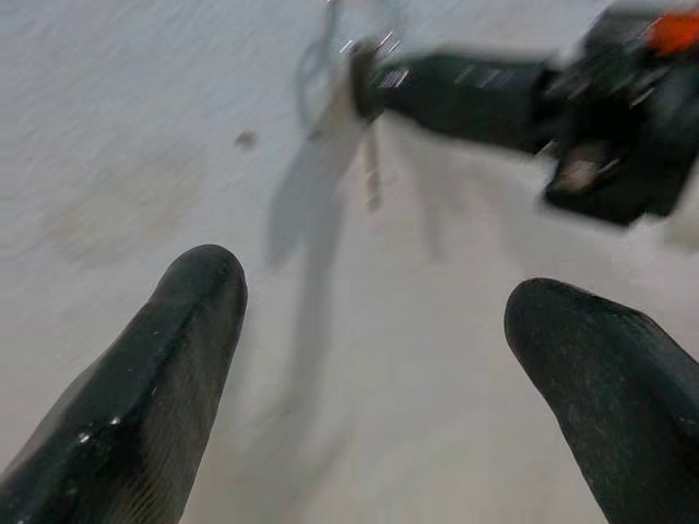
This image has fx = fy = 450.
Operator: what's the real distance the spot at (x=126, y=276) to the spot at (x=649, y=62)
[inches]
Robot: 9in
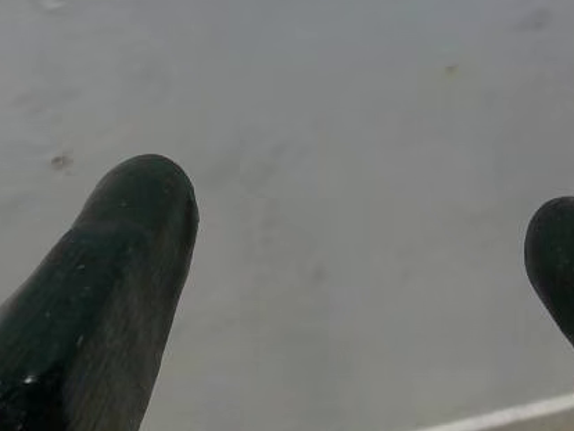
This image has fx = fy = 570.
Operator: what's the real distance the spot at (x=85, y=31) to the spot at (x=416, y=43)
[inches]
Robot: 10in
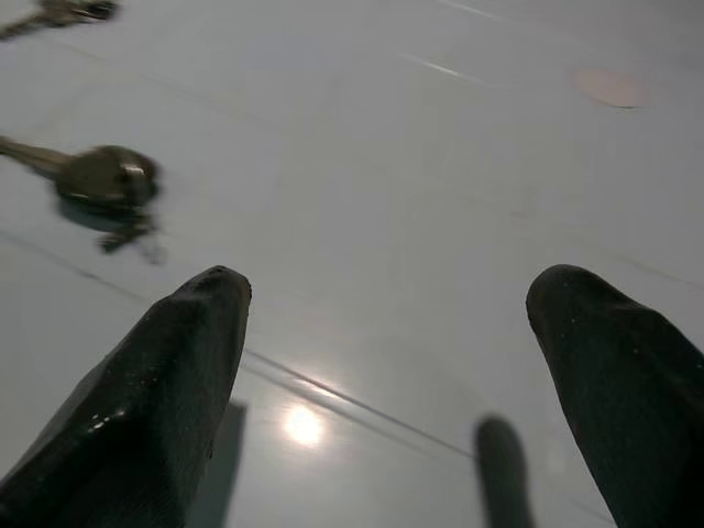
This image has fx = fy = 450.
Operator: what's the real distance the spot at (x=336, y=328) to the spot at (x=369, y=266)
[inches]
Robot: 1in
